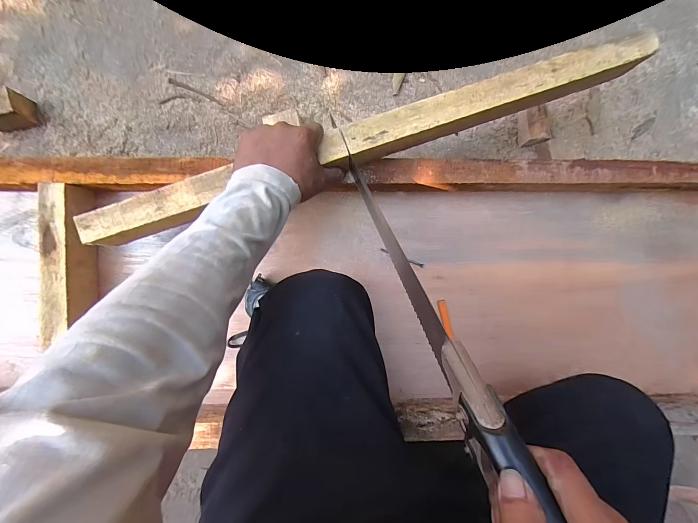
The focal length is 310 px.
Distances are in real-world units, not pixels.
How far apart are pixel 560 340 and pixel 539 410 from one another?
0.547ft

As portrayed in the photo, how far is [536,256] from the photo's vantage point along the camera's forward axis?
0.512 metres

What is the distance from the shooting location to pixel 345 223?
19.52 inches

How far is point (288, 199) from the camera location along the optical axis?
1.113 feet

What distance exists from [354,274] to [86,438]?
389 mm

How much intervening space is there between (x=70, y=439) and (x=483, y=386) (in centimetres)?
25.3

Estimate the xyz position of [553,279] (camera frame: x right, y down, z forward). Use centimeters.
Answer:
(33.4, 3.0, 51.4)

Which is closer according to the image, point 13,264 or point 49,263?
point 49,263

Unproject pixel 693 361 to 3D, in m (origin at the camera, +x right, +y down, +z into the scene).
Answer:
(0.573, 0.166, 0.523)

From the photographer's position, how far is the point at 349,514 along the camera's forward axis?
0.308m

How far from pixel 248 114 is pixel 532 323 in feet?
1.937

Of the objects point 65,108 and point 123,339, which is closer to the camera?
point 123,339

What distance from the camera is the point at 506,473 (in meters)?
0.211

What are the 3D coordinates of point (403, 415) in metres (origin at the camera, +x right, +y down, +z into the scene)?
(0.081, 0.227, 0.463)

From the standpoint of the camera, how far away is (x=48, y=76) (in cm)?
52.0

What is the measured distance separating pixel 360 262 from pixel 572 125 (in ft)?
1.494

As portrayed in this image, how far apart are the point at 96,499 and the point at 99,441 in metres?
0.023

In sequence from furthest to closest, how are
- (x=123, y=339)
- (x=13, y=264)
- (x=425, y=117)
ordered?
1. (x=13, y=264)
2. (x=425, y=117)
3. (x=123, y=339)

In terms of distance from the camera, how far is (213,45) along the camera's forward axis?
0.536 meters

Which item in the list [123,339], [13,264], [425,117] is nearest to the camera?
[123,339]

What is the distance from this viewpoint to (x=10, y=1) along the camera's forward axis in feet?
1.673

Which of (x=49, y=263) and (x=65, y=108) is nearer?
(x=49, y=263)

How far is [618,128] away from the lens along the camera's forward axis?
566mm
